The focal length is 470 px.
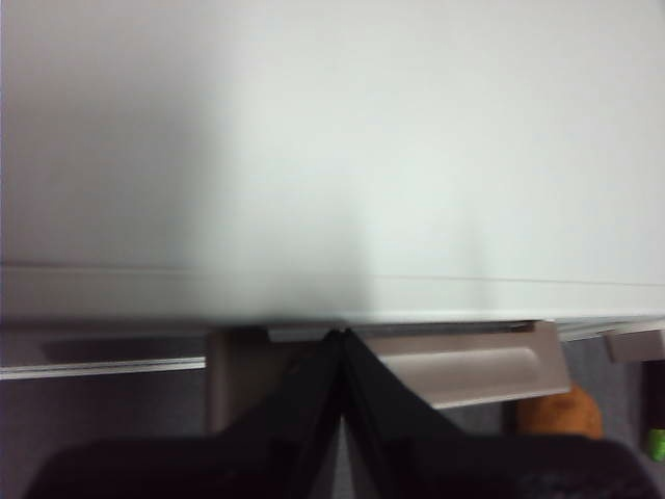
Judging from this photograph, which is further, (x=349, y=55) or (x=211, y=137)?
(x=349, y=55)

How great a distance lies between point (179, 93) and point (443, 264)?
9.1 centimetres

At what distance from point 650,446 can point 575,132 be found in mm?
412

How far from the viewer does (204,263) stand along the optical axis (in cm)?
11.5

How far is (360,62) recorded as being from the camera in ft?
0.499

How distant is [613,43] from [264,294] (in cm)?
21.8

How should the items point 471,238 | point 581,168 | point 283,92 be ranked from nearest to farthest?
point 283,92 → point 471,238 → point 581,168

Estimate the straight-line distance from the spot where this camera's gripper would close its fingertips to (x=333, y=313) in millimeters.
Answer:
14

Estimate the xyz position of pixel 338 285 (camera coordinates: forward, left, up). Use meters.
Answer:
(0.131, 0.001, -0.010)

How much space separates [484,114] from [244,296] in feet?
0.374

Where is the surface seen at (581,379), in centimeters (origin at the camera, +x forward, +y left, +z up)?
(46.2, -23.4, -12.6)

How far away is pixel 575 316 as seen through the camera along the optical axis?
175mm

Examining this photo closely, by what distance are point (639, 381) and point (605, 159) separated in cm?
39.6

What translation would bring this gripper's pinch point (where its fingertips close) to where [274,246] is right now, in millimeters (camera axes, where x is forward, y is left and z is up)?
(2, 18, 31)

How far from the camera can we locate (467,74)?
0.574 ft

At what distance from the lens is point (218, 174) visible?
0.401ft

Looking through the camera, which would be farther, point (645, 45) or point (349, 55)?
point (645, 45)

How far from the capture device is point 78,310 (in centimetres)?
10.1

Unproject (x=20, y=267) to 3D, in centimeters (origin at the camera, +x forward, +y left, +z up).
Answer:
(9.9, 6.7, -0.4)

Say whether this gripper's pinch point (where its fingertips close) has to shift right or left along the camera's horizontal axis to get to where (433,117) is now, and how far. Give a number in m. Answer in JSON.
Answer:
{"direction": "right", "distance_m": 0.031}

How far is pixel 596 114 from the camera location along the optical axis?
0.688 feet

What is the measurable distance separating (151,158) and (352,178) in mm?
56

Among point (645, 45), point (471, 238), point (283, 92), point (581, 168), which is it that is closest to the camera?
point (283, 92)

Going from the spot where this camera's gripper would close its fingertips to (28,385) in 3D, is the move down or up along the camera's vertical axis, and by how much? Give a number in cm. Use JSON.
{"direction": "down", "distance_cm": 4.6}

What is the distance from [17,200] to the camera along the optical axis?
10.1 centimetres

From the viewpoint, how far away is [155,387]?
29.3 cm
